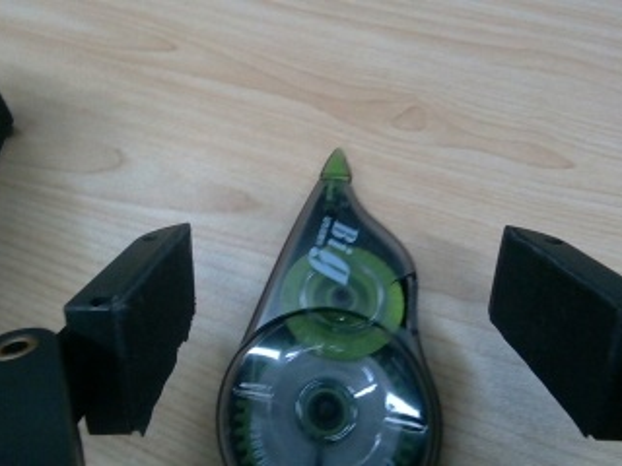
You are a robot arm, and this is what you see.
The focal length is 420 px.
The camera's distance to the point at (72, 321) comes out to 6.2 centimeters.
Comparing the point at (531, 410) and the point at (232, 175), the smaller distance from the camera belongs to the point at (531, 410).
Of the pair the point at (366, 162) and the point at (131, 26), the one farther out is the point at (131, 26).
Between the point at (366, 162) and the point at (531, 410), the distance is 8.9 centimeters.
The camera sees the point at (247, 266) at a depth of 12.6 centimeters.
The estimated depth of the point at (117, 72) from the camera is 17.2 centimeters.
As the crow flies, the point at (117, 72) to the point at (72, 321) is 14.3 centimeters.
